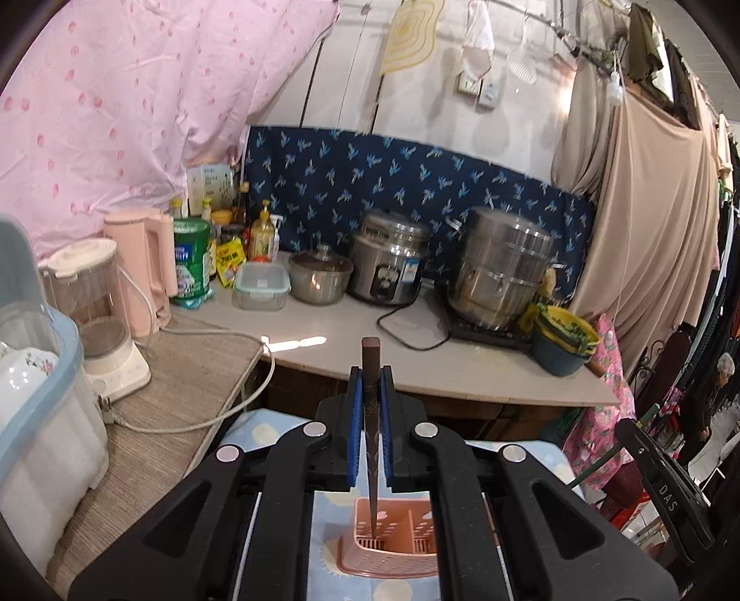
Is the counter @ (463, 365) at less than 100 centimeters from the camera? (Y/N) Y
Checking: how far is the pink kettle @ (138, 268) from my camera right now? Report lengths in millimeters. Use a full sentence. The distance from the camera to the pink kettle @ (138, 268) is 394 millimeters.
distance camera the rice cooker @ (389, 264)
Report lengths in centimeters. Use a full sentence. The rice cooker @ (389, 264) has a depth from the camera of 80.0 centimeters.
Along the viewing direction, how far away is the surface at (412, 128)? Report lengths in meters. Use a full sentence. From the viewpoint of this photo, the surface at (412, 128) is 0.976 meters away.
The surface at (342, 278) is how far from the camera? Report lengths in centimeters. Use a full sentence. The distance between the lens and the surface at (342, 278) is 80.7 centimeters.
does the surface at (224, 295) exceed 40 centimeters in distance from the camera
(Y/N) Y
